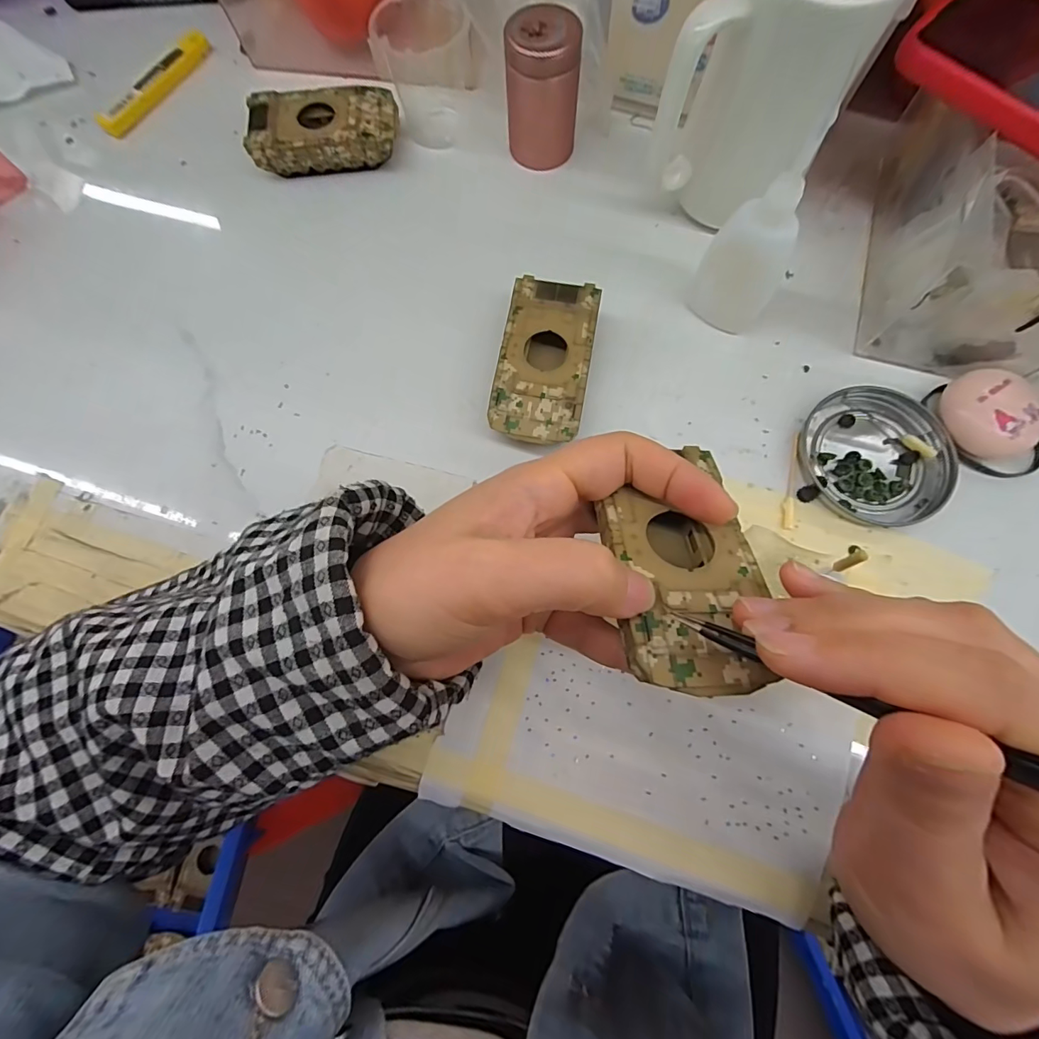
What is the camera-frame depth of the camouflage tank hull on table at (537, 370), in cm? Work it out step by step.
Edge pixels: (556, 282), (530, 443)
Actual size across the line of sight ≈ 9.4 cm
Size in the image = √((556 − 530)² + (443 − 282)²) = 163 px
Focal length ≈ 460 px
Depth = focal length × actual size ÷ size in the image = 460 × 9.4 ÷ 163 = 26.5 cm
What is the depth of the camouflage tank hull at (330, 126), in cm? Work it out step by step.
Edge pixels: (243, 138), (398, 127)
Actual size across the line of sight ≈ 10.6 cm
Size in the image = √((398 − 243)² + (138 − 127)²) = 155 px
Depth = focal length × actual size ÷ size in the image = 460 × 10.6 ÷ 155 = 31.5 cm
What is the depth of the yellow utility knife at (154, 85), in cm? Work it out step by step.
Edge pixels: (105, 132), (207, 38)
Actual size across the line of sight ≈ 10.1 cm
Size in the image = √((207 − 105)² + (132 − 38)²) = 139 px
Depth = focal length × actual size ÷ size in the image = 460 × 10.1 ÷ 139 = 33.4 cm
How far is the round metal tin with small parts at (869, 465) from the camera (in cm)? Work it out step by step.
Edge pixels: (797, 458), (958, 458)
Actual size across the line of sight ≈ 8.9 cm
Size in the image = 958 − 797 = 161 px
Depth = focal length × actual size ÷ size in the image = 460 × 8.9 ÷ 161 = 25.4 cm
